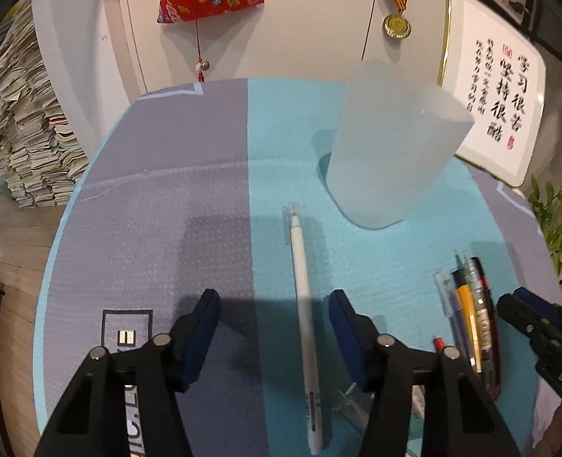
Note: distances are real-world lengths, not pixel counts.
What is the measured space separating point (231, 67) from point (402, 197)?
0.497 meters

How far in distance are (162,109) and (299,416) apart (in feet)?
1.054

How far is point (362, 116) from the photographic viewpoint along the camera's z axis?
4.09 inches

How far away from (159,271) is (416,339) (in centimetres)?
16.7

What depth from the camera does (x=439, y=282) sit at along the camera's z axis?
137mm

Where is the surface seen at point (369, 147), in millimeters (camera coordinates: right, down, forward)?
(47, -43, 112)

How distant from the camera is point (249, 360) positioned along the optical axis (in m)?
0.108

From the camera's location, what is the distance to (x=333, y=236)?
0.152m

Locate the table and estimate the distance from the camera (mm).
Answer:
[186,200], 160 mm

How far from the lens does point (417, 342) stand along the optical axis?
0.114 meters

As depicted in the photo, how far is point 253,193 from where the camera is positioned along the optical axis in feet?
0.548

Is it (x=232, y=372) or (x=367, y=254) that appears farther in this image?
(x=367, y=254)

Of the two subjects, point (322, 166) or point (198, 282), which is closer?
point (198, 282)

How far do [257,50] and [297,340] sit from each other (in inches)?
21.08

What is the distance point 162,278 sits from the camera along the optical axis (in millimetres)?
128

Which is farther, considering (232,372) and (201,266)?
(201,266)

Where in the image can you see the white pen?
(305, 310)

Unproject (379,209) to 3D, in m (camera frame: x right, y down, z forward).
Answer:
(0.062, -0.012, 0.139)

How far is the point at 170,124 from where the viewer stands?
215mm
